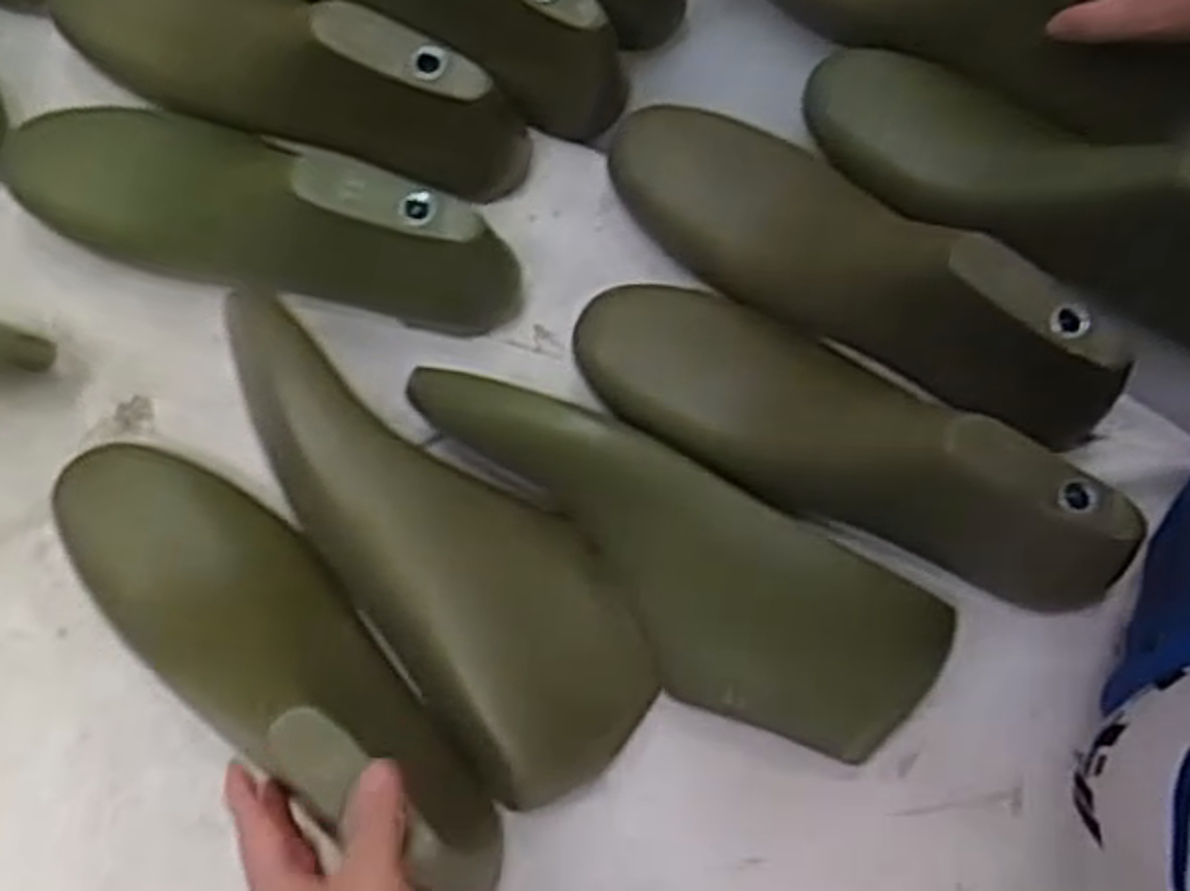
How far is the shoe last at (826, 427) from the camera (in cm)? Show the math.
Edges: (577, 321), (1124, 569)
True size ~ 28.2 cm
Size in pixels = sqrt((1124 - 577)**2 + (569 - 321)**2) = 601 px
Focal length ~ 1200 px
Distance = focal length * true size / size in pixels = 1200 * 28.2 / 601 = 56.3 cm
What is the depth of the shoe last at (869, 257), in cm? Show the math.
Edges: (610, 141), (1119, 396)
True size ~ 27.7 cm
Size in pixels = sqrt((1119 - 610)**2 + (396 - 141)**2) = 569 px
Distance = focal length * true size / size in pixels = 1200 * 27.7 / 569 = 58.4 cm
